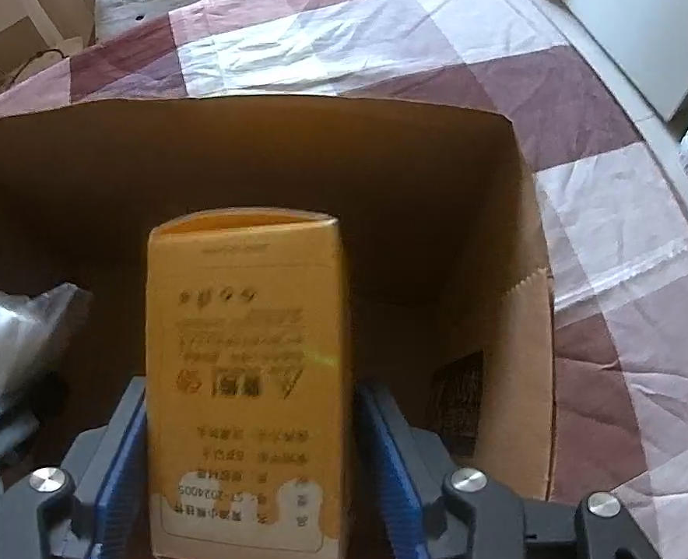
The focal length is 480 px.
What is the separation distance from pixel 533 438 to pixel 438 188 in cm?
8.2

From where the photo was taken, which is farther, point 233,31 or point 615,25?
point 615,25

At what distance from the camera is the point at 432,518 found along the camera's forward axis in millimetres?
76

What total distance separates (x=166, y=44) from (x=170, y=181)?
0.883 ft

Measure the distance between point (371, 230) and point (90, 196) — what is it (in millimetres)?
118

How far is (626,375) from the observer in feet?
0.827

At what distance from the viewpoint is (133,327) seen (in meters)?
0.262

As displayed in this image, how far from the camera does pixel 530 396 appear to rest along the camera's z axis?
3.95 inches

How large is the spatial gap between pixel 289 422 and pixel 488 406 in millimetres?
56

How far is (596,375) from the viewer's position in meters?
0.253

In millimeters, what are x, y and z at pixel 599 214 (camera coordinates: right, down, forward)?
(174, -41, 287)

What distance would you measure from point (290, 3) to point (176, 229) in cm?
35.1

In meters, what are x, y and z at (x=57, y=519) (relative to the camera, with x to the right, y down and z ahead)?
(-0.049, 0.044, 0.066)

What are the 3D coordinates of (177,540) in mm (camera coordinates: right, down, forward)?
(-36, 61, 94)

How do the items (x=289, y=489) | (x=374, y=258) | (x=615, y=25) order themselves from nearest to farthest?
(x=289, y=489), (x=374, y=258), (x=615, y=25)

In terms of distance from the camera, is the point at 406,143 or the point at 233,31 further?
the point at 233,31

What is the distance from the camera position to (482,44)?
34.1 cm

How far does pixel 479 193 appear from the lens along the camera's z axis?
0.479 feet

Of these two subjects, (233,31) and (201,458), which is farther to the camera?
(233,31)

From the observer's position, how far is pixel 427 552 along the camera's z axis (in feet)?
0.233

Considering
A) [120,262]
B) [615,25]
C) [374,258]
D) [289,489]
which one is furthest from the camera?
[615,25]

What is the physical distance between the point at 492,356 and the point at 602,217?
8.60 inches

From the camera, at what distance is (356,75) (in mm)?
334
